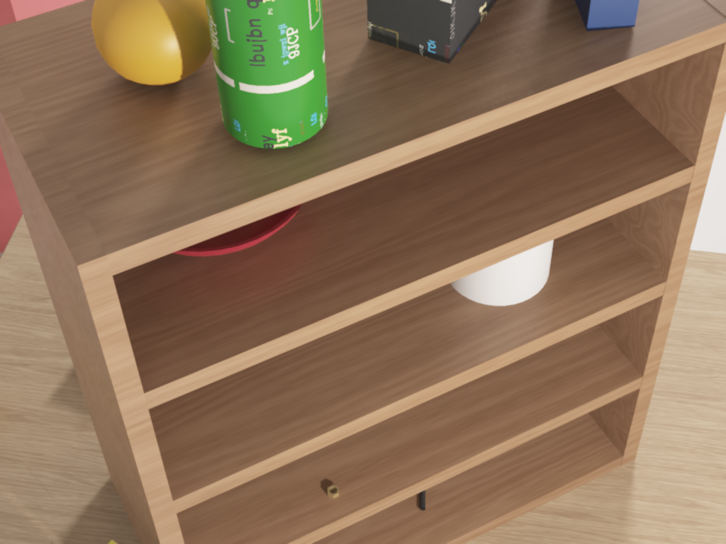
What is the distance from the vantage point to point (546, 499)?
120.0 cm

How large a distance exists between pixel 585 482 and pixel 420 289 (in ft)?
1.478

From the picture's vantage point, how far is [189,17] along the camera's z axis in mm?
744

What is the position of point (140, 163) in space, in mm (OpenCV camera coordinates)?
(-136, -66, 740)

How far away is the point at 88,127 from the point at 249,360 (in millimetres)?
187

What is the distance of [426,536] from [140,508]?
0.312 meters

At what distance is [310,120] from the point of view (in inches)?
28.84

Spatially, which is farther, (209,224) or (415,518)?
(415,518)

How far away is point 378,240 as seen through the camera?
0.875m

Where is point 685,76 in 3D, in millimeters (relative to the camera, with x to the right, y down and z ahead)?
(237, -143, 888)

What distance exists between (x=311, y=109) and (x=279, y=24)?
0.235 feet

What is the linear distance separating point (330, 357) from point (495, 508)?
0.306m

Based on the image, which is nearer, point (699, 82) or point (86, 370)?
point (699, 82)

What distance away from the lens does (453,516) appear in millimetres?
1177

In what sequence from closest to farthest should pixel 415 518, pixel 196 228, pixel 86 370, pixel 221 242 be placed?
pixel 196 228, pixel 221 242, pixel 86 370, pixel 415 518

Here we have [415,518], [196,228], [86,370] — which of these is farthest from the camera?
[415,518]

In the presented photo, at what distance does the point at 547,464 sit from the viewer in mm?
1214

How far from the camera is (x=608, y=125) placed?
0.952 m

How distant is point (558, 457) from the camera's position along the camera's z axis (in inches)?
48.00

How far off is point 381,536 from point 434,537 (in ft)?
0.167

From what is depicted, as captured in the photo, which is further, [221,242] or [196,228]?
[221,242]

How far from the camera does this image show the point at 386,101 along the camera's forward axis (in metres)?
0.772

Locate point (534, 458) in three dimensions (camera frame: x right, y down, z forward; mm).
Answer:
(173, 188, 1219)
